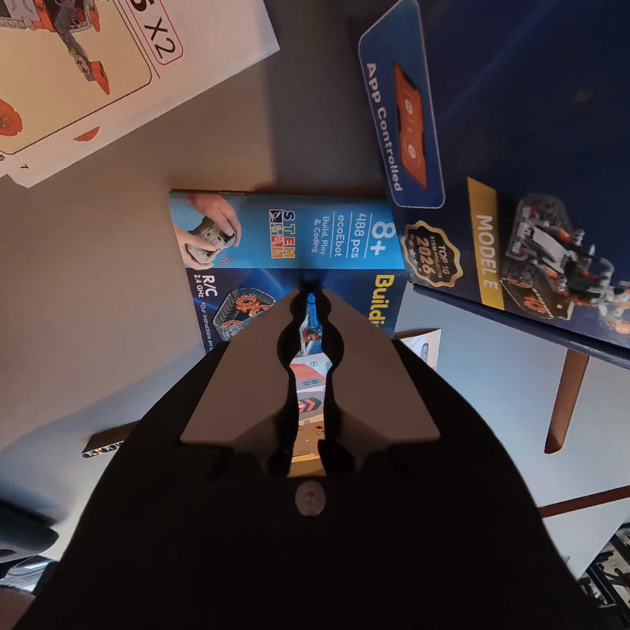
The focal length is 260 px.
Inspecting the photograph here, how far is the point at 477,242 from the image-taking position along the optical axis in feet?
0.282

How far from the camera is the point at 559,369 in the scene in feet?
0.715

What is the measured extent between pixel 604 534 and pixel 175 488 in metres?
0.818

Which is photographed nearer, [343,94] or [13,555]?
[343,94]

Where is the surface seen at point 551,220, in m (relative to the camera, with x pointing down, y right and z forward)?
(-0.023, 0.058, 0.065)

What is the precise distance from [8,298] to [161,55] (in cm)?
14.6

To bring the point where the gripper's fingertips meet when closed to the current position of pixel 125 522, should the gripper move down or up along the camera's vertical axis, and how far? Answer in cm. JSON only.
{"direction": "down", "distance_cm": 5.3}

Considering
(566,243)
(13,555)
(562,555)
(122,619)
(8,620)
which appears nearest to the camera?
(122,619)

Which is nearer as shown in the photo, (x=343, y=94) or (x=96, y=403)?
(x=343, y=94)

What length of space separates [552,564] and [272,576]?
47 mm

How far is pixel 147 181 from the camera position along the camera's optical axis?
0.120 meters

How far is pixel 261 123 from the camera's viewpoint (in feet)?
0.369

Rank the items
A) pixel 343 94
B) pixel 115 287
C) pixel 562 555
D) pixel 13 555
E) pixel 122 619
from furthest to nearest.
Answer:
pixel 562 555 → pixel 13 555 → pixel 115 287 → pixel 343 94 → pixel 122 619

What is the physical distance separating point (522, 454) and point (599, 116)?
1.159ft

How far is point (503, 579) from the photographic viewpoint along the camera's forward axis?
41mm

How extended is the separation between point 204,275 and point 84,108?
7.8cm

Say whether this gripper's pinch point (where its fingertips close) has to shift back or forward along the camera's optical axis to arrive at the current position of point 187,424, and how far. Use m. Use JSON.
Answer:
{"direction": "back", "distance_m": 0.085}

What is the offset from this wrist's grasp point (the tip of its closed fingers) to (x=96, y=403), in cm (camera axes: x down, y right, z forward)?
(7.6, -15.5, 3.6)

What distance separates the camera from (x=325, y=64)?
0.105 metres

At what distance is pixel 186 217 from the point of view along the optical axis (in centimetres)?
12.4

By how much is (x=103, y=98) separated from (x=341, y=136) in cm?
9.5

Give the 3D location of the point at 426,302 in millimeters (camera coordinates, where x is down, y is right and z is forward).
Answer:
(-8, 71, 169)

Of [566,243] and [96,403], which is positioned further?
[96,403]

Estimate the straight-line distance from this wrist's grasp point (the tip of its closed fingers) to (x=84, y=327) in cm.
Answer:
13.6

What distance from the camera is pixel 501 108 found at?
0.198ft

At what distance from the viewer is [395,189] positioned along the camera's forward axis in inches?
4.11

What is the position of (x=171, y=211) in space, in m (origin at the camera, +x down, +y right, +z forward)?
(-0.048, -0.067, 0.123)
